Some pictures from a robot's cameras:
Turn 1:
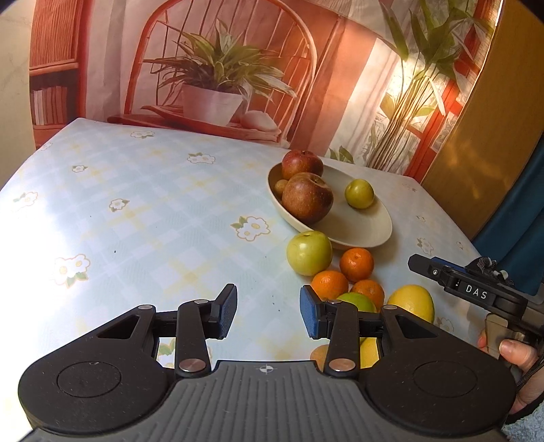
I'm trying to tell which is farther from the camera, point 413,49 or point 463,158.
Point 463,158
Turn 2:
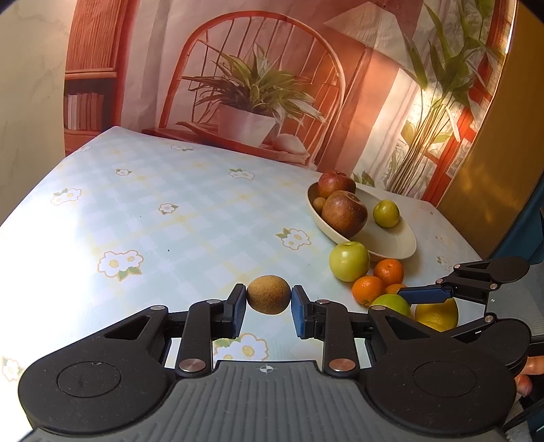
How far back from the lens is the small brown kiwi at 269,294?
142 mm
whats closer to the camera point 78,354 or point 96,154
Point 78,354
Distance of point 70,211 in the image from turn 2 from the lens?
241 mm
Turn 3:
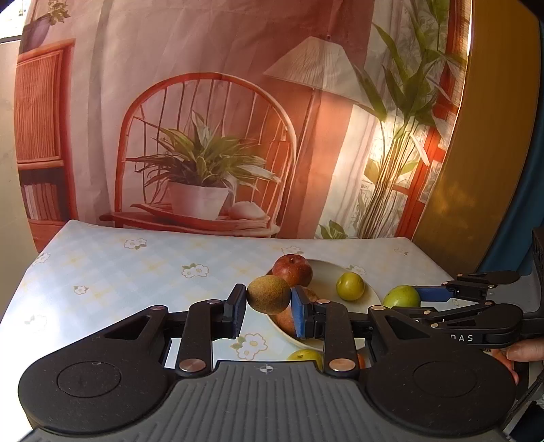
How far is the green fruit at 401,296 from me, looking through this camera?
252 mm
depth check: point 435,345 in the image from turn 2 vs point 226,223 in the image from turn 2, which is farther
Point 226,223 in the image from turn 2
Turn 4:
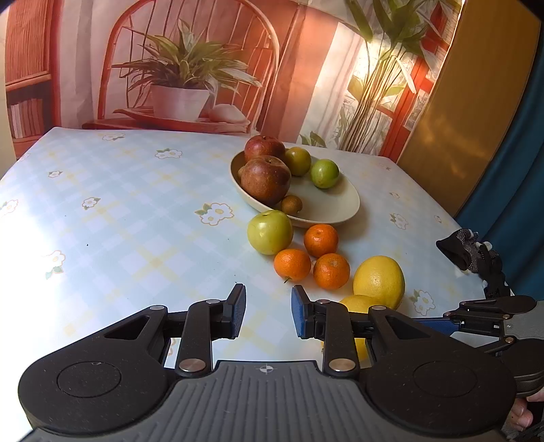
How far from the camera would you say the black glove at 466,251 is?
349 mm
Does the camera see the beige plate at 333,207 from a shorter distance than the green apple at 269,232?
No
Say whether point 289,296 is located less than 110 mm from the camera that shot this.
No
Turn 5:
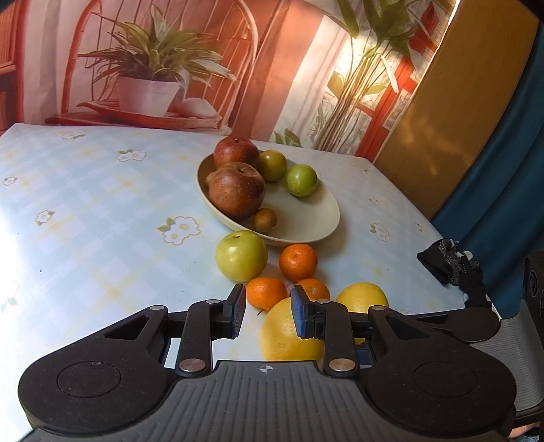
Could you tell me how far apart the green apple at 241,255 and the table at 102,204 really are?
176 mm
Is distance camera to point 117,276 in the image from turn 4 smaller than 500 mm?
Yes
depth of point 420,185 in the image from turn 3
701 mm
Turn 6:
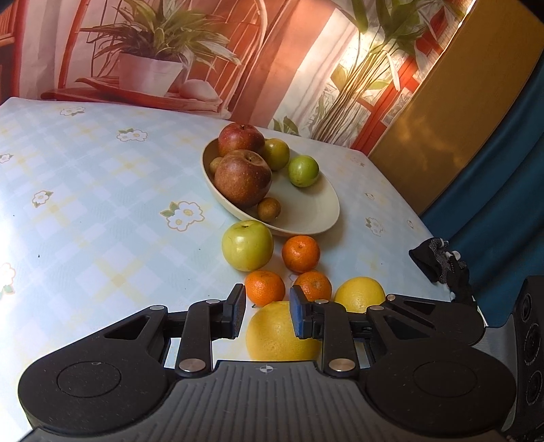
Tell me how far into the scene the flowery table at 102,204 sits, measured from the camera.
217 mm
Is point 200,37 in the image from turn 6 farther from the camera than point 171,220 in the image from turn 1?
Yes
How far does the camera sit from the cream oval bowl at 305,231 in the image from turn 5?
323 mm
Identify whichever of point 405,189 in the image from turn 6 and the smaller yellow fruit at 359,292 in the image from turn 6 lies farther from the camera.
Point 405,189 in the image from turn 6
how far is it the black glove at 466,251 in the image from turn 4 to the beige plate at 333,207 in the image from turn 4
268 mm
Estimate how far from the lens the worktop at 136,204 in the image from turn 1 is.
273 mm
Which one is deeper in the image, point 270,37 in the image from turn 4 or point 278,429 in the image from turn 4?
Point 270,37 in the image from turn 4
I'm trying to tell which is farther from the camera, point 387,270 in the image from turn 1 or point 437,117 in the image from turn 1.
Point 437,117 in the image from turn 1
